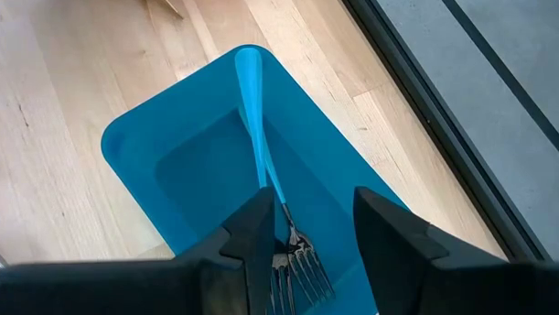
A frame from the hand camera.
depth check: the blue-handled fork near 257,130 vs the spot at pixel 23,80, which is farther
the spot at pixel 23,80
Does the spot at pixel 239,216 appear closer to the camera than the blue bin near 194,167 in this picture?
yes
